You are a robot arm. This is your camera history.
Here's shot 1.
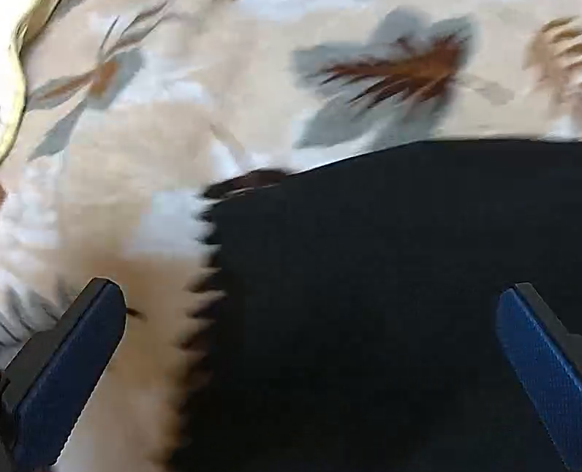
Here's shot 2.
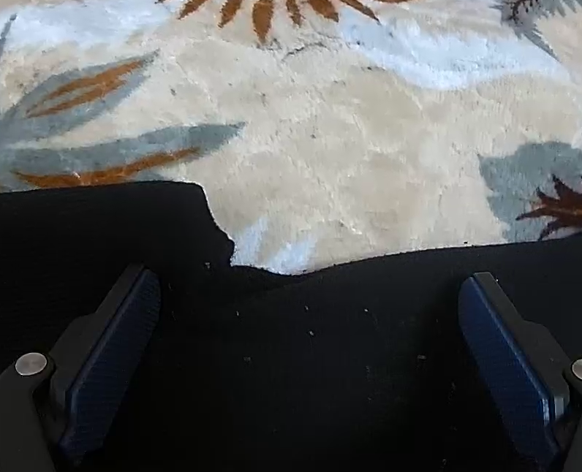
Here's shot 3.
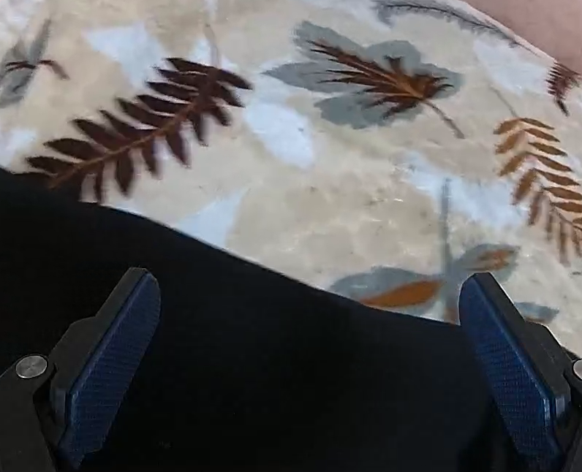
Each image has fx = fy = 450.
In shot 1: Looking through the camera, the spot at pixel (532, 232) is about 22.1cm away.
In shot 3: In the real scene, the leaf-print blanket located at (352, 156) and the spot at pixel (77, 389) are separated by 21.8cm, point to point.
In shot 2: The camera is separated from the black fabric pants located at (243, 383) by 10.7cm.
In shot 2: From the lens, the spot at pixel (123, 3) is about 17.8cm away.
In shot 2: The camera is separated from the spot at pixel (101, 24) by 16.8cm.
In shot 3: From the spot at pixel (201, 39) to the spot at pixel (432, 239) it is 19.7cm.
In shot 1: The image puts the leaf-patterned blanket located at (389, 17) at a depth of 31.7cm.
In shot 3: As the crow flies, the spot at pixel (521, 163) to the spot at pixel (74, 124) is 31.7cm.
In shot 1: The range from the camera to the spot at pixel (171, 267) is 22.1cm.
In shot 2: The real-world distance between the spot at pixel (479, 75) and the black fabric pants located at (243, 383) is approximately 16.2cm.
